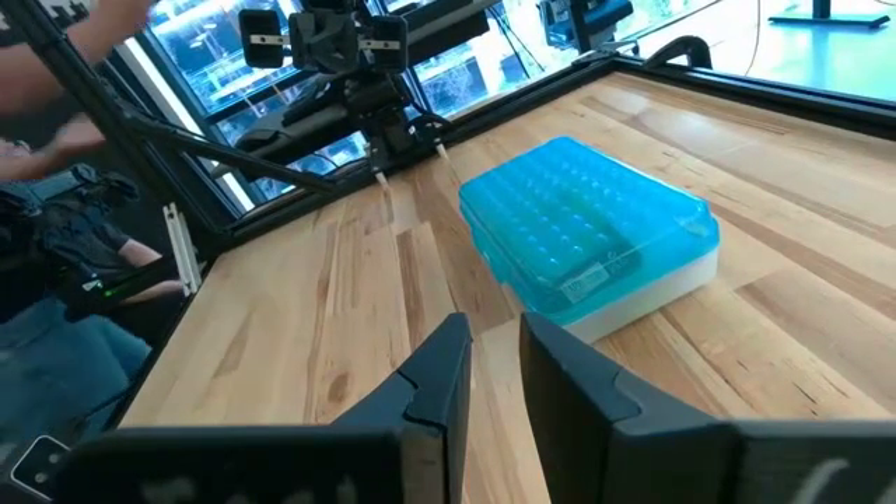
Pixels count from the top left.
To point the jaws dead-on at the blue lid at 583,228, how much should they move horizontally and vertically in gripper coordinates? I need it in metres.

Right 0.075 metres / down 0.036 metres.

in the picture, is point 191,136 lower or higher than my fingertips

Higher.

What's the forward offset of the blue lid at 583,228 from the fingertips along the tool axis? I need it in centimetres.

19.7 centimetres.

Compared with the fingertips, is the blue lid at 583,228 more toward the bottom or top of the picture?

Top.

